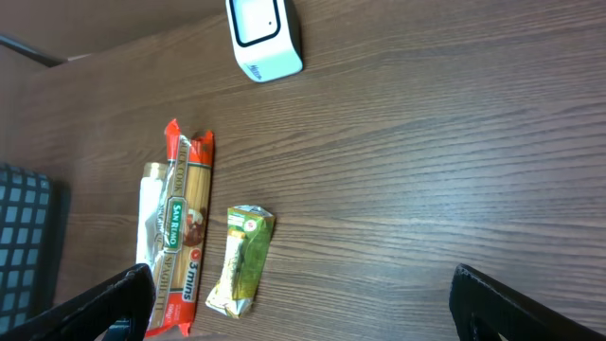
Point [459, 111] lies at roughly 35.8 cm from the camera.
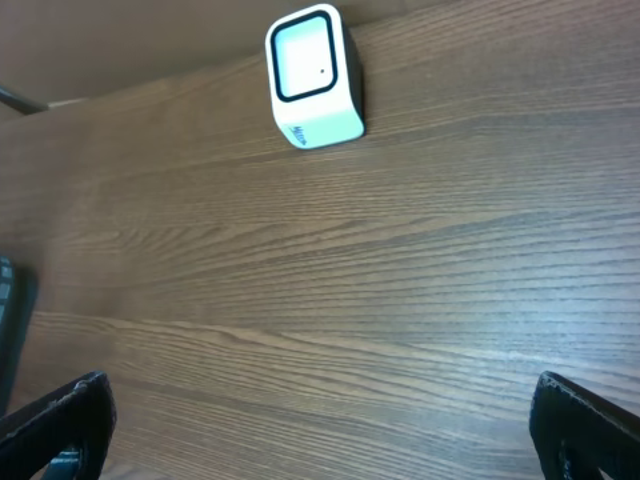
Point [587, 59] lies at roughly 39.2 cm from the camera.
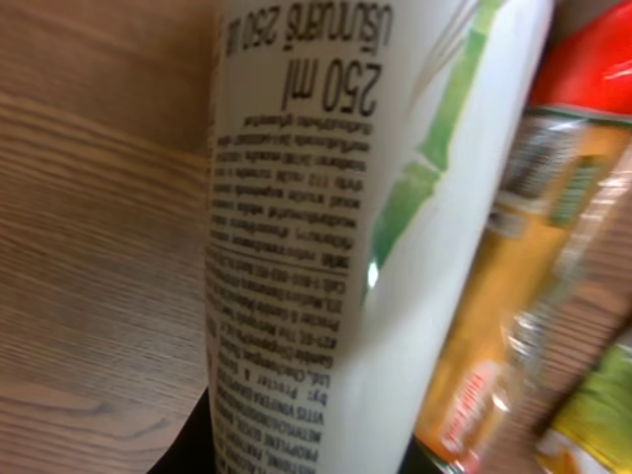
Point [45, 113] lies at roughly 21.4 cm from the camera.
